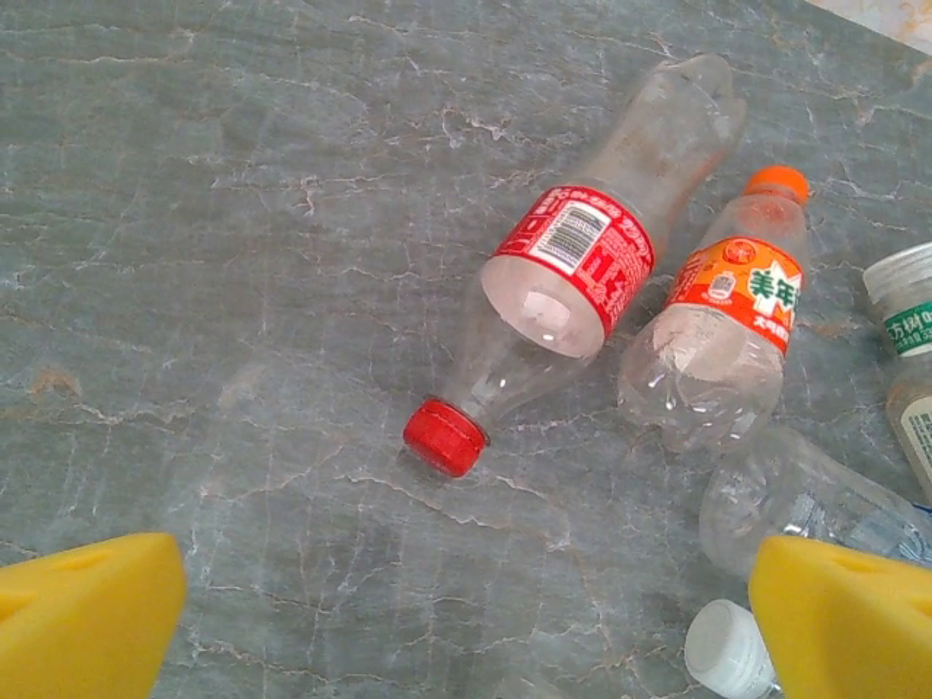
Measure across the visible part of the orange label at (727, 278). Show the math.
Actual size ≈ 4.8 cm
Edges: (686, 262), (794, 306)
Size in pixels = √((794 − 686)² + (306 − 262)²) = 117 px
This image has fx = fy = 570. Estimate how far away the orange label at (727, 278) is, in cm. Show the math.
Distance from the camera = focal length × actual size / size in pixels = 570 × 4.8 / 117 = 23.4 cm
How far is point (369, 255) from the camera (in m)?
0.280
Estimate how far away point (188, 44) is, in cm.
30.5
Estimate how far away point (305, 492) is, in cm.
23.9
